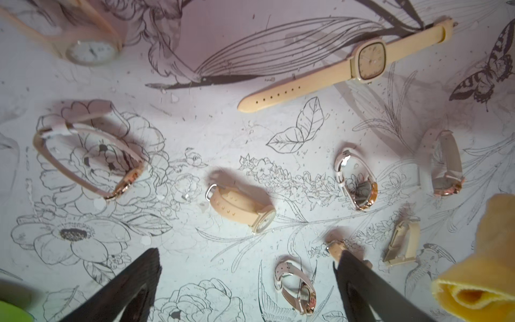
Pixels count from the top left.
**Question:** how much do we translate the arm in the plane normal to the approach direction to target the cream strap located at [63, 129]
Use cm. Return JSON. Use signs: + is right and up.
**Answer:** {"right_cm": -13.6, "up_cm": 4.6}

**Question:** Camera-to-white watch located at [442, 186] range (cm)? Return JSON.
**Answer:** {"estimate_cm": 21.5}

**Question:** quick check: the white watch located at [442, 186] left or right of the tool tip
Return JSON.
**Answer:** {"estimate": "right"}

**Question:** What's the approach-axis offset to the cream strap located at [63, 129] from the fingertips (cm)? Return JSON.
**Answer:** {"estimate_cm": 6.5}

